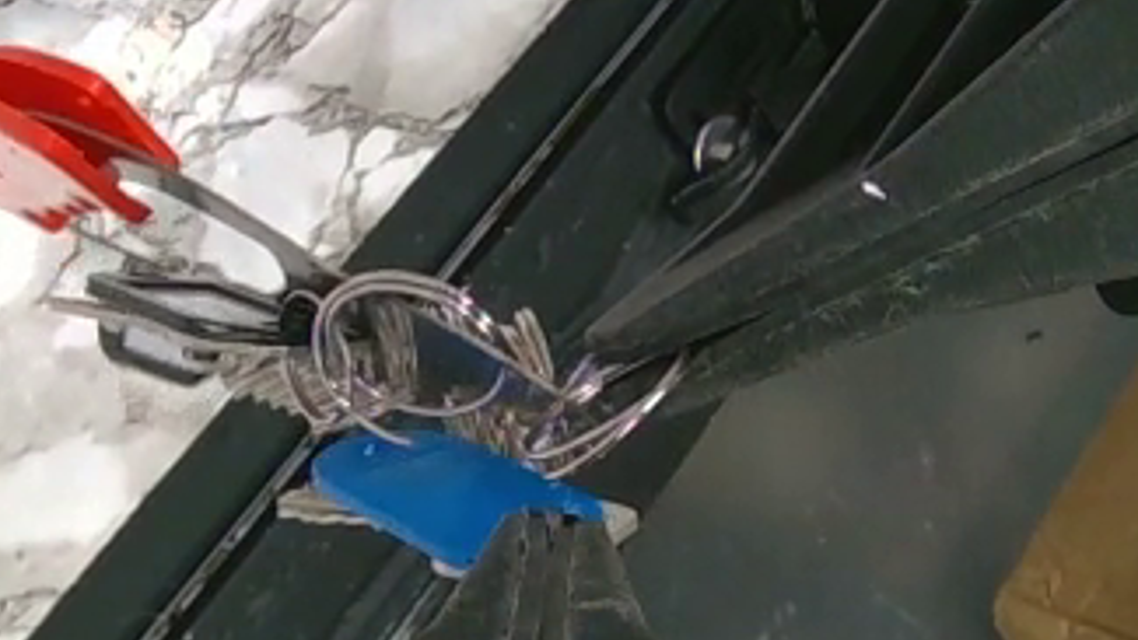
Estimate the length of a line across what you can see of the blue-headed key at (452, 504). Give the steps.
Actual size ≈ 1.5 cm
Edges: (429, 557), (478, 446)
Size in the image = sqrt((478 - 429)^2 + (557 - 446)^2) = 121 px
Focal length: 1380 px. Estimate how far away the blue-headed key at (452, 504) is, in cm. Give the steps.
Distance from the camera = focal length * actual size / size in the image = 1380 * 1.5 / 121 = 17.1 cm
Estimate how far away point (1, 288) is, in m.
0.359
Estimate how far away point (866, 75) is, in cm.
18.5
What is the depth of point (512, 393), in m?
0.168
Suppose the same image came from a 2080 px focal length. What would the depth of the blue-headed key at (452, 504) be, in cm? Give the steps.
Distance from the camera = focal length * actual size / size in the image = 2080 * 1.5 / 121 = 25.8 cm
